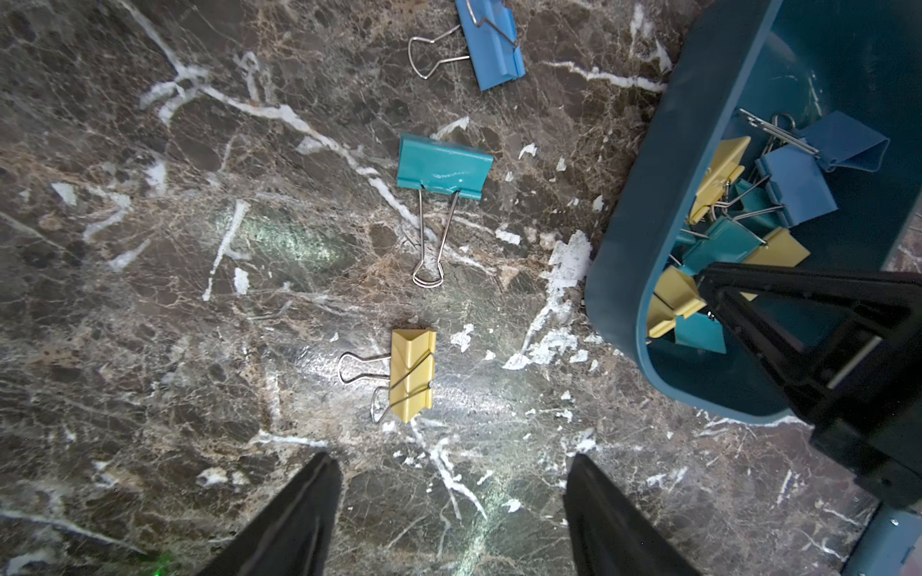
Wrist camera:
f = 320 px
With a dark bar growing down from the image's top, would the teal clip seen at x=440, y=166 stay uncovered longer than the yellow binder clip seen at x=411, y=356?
No.
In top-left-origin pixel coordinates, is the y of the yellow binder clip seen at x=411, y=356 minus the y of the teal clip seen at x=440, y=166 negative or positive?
Positive.
